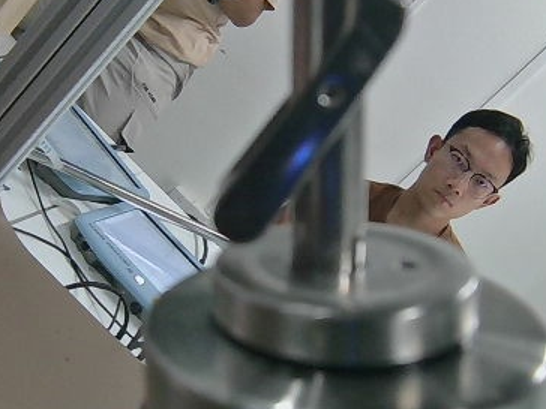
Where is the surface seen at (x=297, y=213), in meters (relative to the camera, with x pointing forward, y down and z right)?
(0.169, 0.002, 0.006)

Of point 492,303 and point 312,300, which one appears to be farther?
point 492,303

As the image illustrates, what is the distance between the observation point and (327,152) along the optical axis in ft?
0.527

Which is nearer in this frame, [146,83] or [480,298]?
[480,298]

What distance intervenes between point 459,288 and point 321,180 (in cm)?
4.1

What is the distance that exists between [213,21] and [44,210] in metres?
0.902

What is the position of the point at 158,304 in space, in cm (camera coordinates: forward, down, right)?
(19.2, 2.8, -3.2)

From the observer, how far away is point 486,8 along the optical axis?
2.307m

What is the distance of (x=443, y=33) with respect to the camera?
2341 millimetres

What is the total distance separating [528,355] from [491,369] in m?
0.014

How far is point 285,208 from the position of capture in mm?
170

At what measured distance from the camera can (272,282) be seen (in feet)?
0.546

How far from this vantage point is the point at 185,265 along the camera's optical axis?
3.496ft

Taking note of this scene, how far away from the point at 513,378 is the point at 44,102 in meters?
0.498

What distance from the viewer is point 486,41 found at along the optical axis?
2328 mm

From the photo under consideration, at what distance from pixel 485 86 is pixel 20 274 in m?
2.049

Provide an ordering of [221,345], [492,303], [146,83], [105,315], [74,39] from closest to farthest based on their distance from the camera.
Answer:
[221,345]
[492,303]
[74,39]
[105,315]
[146,83]

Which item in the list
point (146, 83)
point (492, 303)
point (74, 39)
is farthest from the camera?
point (146, 83)

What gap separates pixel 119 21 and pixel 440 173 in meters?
1.083

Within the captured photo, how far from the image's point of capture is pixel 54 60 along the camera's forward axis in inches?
22.26

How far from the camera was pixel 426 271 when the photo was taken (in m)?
0.171

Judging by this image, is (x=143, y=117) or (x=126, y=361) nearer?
(x=126, y=361)

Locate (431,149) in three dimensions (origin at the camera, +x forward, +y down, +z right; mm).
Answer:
(1591, -126, 360)
